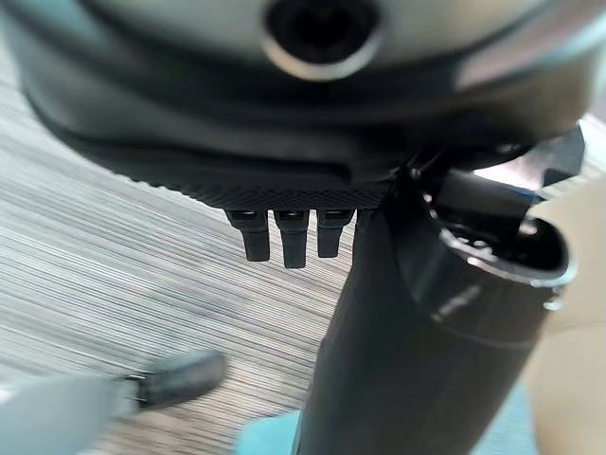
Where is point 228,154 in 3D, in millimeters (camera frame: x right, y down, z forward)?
(-19, -18, 61)

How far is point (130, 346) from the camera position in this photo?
546mm

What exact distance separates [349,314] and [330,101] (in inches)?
2.37

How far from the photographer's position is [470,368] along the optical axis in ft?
0.23

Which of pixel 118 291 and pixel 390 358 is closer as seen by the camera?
pixel 390 358

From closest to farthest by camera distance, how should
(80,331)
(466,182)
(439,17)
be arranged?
(439,17) < (466,182) < (80,331)

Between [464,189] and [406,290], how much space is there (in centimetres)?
2.7

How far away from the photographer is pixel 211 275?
60.2cm

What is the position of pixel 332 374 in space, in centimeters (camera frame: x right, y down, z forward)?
(0.5, 4.6, 9.8)

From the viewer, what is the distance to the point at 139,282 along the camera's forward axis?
22.59 inches

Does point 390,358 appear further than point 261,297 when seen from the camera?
No

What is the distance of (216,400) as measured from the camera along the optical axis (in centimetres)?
55.6

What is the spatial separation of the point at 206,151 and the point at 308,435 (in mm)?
103

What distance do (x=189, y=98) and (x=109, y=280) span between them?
64.7 cm

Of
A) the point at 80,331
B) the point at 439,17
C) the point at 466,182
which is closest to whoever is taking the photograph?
the point at 439,17

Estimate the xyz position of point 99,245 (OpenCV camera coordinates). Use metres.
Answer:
(-0.432, 0.014, 0.572)

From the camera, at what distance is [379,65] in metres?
0.05

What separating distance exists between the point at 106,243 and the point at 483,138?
2.261 ft

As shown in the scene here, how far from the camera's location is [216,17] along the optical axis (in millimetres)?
43

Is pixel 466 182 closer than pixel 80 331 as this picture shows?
Yes

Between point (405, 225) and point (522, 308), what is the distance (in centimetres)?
3.0

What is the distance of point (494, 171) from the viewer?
0.06 metres

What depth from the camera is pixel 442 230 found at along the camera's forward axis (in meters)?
0.07
